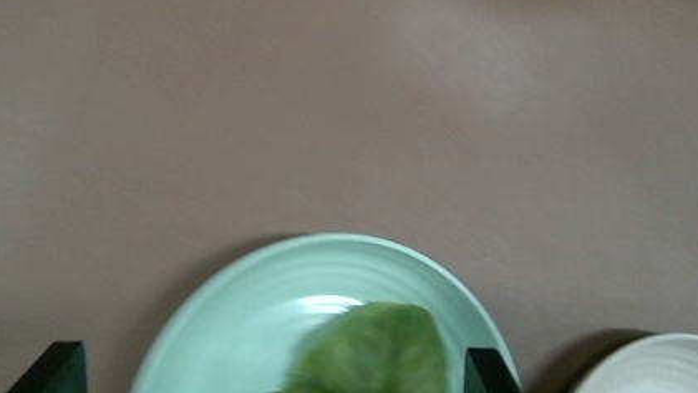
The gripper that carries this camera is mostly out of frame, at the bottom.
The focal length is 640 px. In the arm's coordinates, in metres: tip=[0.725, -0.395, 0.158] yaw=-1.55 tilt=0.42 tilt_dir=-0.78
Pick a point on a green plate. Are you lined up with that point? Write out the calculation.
Green plate: at (229, 344)
Where the gripper would land: (202, 329)
Error right in the image ≈ 0.015 m
Error up in the image ≈ -0.008 m
Image right, in the arm's axes = (cos(yaw), sin(yaw)) = (cos(-1.55), sin(-1.55)) = (0.021, -1.000)
Image up, in the arm's axes = (-sin(yaw), cos(yaw)) = (1.000, 0.021)
Move = error right × image right + error up × image up = 0.015 × (0.021, -1.000) + (-0.008) × (1.000, 0.021) = (-0.008, -0.015) m
Target = tip + move = (0.725, -0.395) + (-0.008, -0.015) = (0.717, -0.410) m
Length of the move = √((-0.008)² + (-0.015)²) = 0.017 m
Lined up (within 0.02 m)? 0.017 < 0.02, so yes
